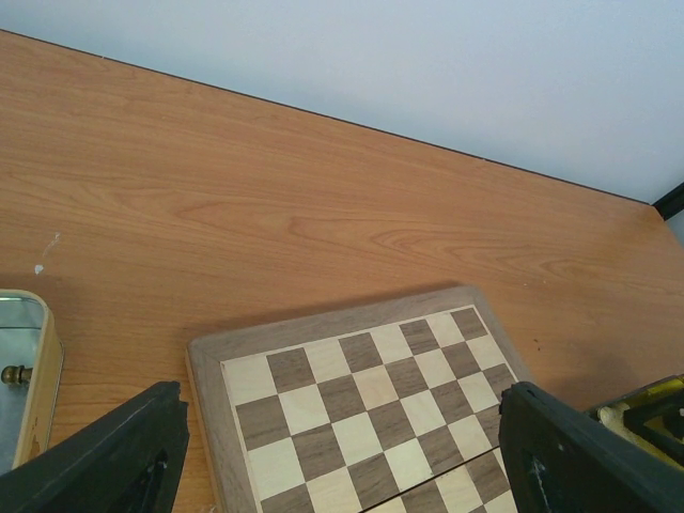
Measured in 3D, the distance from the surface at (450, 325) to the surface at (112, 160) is 0.352 meters.
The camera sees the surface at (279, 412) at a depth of 0.287 meters.
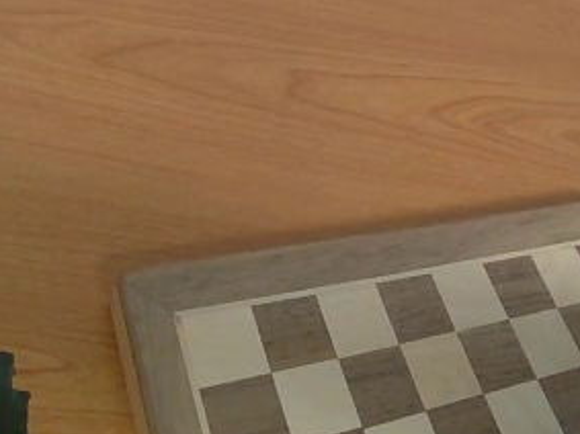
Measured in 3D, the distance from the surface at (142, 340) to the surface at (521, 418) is 0.167 meters.
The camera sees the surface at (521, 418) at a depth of 0.359 meters.
